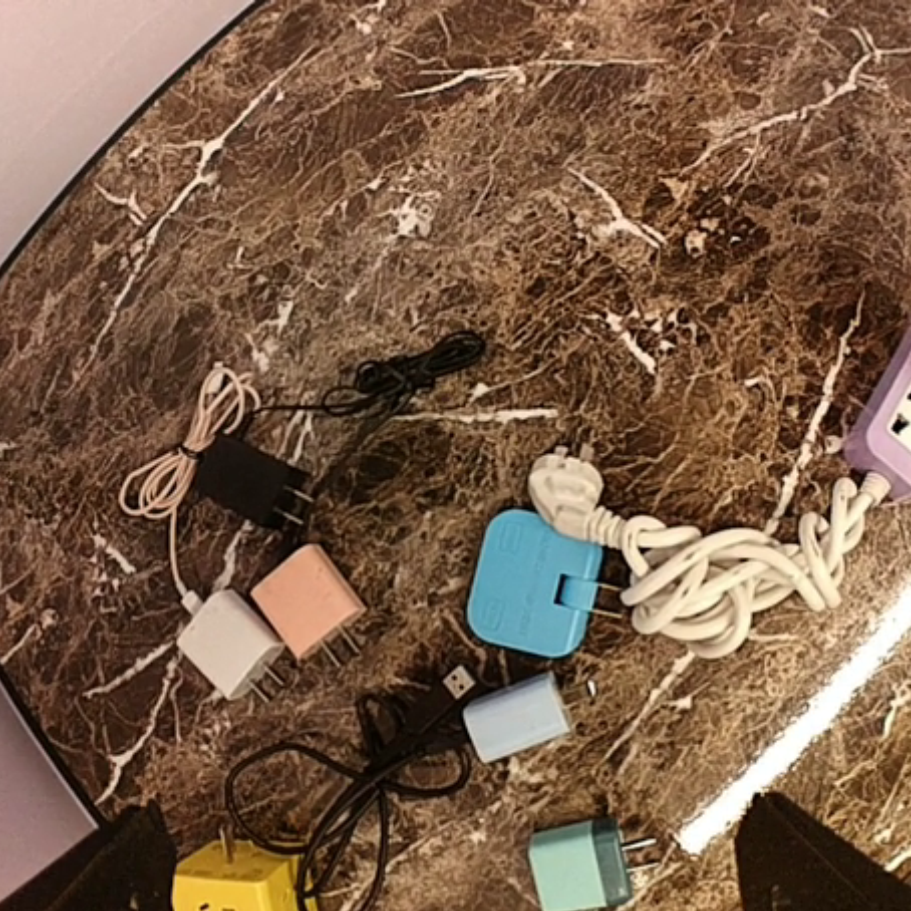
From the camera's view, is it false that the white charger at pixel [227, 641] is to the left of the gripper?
no
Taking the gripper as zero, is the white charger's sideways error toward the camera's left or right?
left
